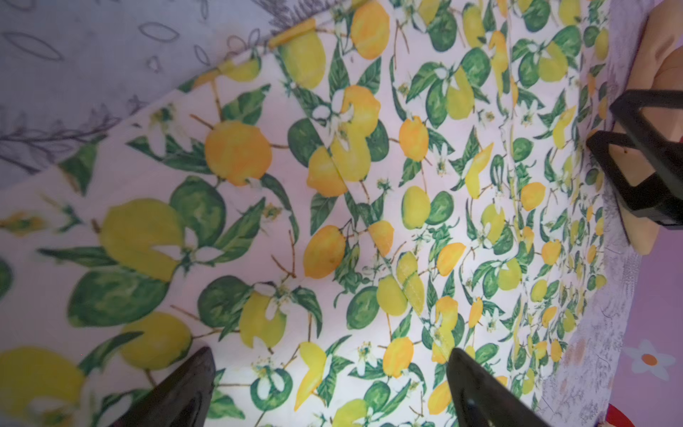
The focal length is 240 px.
To aim the arm at the lemon-print skirt, jog it 0.007 metres right and 0.037 metres up.
The lemon-print skirt lies ahead of the gripper tips, along the gripper axis, by 0.048 metres.
